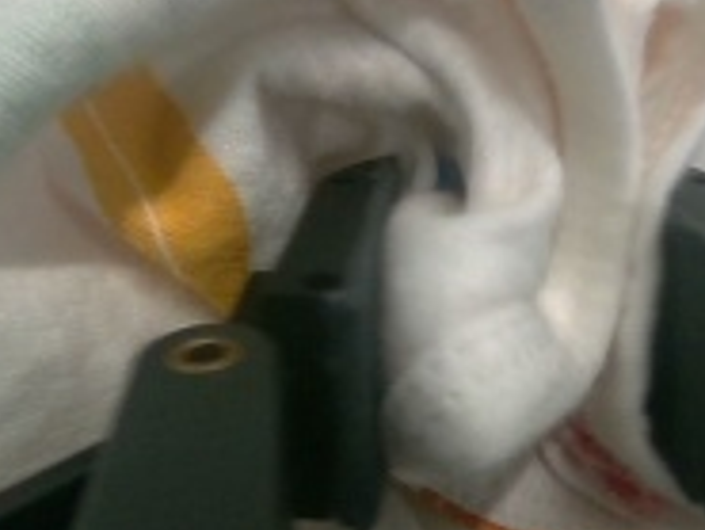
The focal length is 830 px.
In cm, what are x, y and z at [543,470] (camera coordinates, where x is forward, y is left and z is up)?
(9.6, -2.3, -2.5)

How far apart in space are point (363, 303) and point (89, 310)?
3.6 centimetres

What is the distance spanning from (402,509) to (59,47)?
6.3cm

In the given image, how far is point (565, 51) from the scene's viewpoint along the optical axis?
0.311ft

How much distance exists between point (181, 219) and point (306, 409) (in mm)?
30

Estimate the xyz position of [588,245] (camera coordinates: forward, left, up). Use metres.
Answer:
(0.095, -0.028, 0.002)

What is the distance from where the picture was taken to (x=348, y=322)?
77mm

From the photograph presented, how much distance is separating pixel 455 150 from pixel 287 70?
0.022m

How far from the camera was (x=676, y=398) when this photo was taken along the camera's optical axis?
0.276 ft

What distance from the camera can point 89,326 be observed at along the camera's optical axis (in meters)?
0.098

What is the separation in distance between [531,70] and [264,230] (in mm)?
37

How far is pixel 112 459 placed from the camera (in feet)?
0.217

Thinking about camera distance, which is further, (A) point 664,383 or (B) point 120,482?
(A) point 664,383

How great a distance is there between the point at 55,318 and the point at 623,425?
6.5 cm

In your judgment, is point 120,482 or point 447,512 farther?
point 447,512

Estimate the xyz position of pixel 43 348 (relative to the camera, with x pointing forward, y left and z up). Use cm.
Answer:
(9.5, 3.3, -0.9)

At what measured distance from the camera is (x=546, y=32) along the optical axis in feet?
0.311

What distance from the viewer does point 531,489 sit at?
9.6 cm

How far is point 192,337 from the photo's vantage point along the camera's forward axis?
0.082 metres

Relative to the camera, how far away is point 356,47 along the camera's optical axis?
10.0 centimetres

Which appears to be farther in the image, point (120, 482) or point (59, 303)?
point (59, 303)
